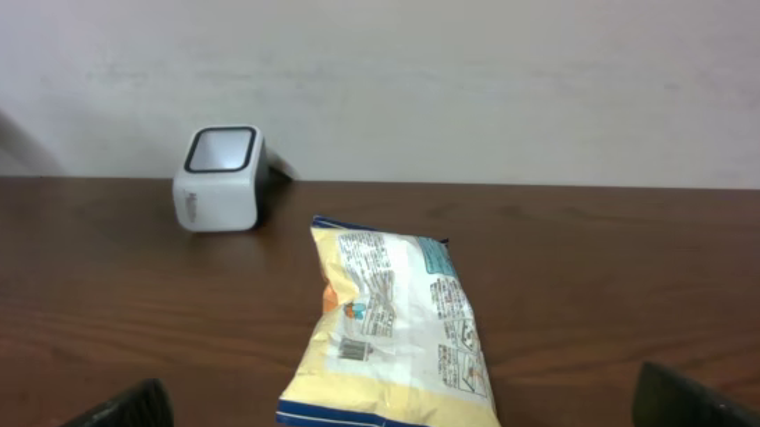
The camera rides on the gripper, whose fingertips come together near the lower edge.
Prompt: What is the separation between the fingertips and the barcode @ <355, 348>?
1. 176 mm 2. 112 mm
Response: 1

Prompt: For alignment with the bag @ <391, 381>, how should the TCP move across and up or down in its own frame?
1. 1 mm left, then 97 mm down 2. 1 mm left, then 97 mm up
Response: 1

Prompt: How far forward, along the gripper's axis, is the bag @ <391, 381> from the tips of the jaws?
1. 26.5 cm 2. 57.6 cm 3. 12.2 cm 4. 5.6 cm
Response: 3

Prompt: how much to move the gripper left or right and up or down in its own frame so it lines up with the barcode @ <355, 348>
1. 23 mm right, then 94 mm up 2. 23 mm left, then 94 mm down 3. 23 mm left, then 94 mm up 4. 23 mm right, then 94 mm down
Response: 2

